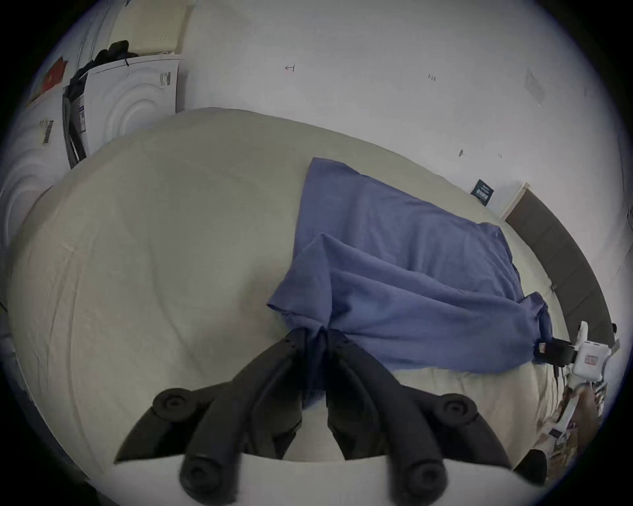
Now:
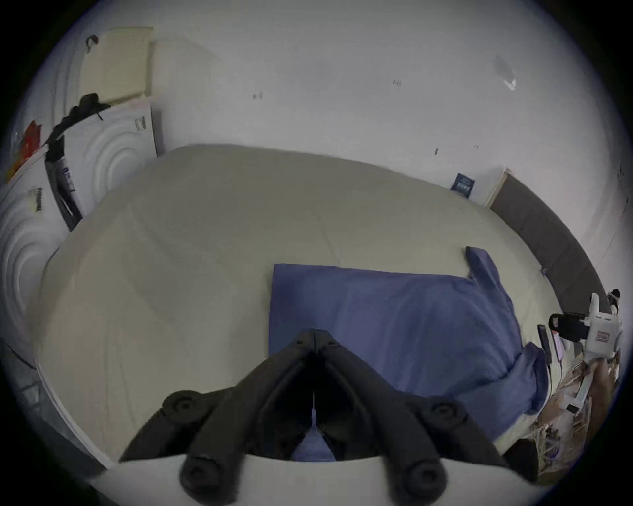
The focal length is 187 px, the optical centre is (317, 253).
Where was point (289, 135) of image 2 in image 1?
[316, 111]
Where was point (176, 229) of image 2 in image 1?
[189, 159]
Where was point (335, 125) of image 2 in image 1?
[365, 108]
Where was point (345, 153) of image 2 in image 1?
[371, 138]
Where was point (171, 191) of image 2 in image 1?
[188, 134]
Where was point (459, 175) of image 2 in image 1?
[480, 181]
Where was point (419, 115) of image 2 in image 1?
[448, 114]
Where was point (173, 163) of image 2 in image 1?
[193, 117]
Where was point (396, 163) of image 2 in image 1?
[420, 157]
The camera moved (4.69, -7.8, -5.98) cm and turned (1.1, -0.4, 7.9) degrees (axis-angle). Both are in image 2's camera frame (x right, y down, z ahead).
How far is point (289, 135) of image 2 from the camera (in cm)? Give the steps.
Same point in image 1: (316, 111)
Lens distortion: too large to triangulate
Depth ≈ 80.8 cm
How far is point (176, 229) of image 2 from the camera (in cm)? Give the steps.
Same point in image 1: (189, 159)
Lens distortion: too large to triangulate
Depth ≈ 31.5 cm
